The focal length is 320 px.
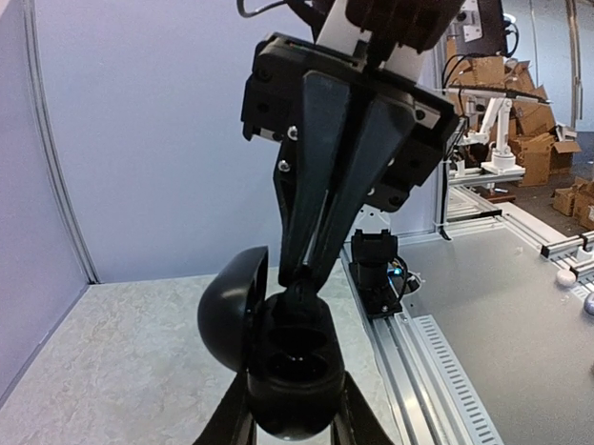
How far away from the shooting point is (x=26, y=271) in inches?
22.72

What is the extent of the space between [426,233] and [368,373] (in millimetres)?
501

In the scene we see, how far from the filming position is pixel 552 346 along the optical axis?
1.331 ft

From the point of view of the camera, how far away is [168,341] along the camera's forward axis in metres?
0.566

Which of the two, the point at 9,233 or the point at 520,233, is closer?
the point at 9,233

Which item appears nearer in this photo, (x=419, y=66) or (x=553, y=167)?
(x=419, y=66)

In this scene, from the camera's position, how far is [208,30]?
63.1 cm

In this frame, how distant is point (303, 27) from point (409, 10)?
2.192 ft

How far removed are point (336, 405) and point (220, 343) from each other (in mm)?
35

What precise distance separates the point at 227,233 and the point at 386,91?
74.0cm

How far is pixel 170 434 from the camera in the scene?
1.230ft

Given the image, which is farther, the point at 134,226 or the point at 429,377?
the point at 134,226

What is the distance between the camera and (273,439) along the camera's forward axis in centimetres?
36.6

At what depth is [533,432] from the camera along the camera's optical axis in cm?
28.7

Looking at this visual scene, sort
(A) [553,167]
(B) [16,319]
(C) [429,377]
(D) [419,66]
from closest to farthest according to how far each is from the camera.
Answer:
(D) [419,66] < (C) [429,377] < (B) [16,319] < (A) [553,167]

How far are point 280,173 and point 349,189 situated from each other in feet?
0.176

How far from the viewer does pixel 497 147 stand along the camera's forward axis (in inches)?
45.75

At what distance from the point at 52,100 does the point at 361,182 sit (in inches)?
36.25

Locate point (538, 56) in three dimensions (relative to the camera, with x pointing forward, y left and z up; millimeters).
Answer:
(3080, -3208, 2175)

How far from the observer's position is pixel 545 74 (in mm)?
3162

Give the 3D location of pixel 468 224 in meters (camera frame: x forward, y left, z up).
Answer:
(0.857, -0.500, -0.007)

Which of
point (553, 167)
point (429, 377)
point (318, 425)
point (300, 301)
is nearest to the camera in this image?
point (318, 425)

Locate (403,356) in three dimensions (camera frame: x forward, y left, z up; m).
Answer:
(0.472, -0.172, -0.216)
